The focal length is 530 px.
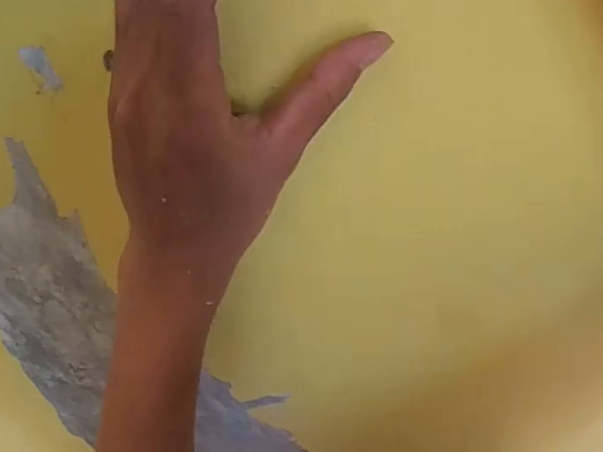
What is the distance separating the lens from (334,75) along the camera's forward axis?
0.608ft

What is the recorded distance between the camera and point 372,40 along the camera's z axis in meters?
0.18

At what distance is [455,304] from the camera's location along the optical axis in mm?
272

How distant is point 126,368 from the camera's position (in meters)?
0.23

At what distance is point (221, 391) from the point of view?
1.146 ft

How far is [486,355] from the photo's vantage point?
29.1 centimetres
